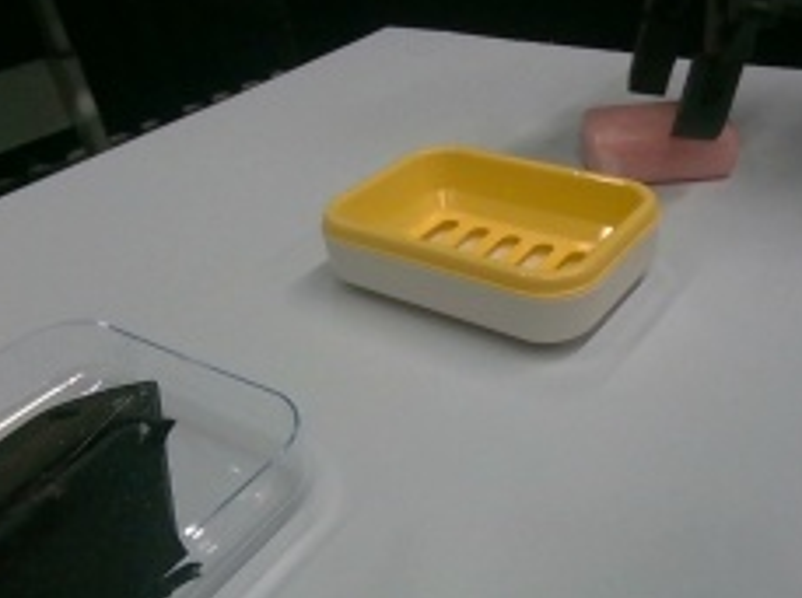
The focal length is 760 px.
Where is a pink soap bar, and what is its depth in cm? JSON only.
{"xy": [635, 152], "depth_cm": 39.5}
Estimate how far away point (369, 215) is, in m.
0.349
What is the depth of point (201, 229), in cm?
41.1
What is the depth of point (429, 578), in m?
0.223
